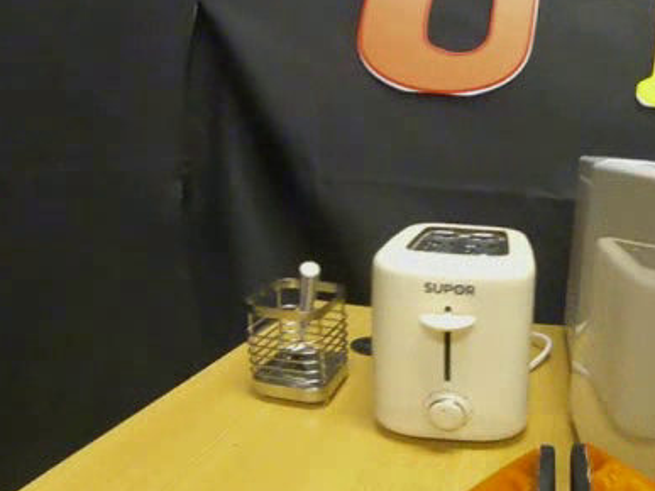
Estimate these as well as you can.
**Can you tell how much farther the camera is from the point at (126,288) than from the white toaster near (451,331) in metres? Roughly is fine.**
About 0.43 meters.

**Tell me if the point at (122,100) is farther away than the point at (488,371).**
Yes.

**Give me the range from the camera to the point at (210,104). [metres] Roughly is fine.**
About 0.85 meters.

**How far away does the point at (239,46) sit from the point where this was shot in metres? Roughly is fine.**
About 0.82 meters.

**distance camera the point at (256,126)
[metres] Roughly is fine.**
About 0.84 meters.

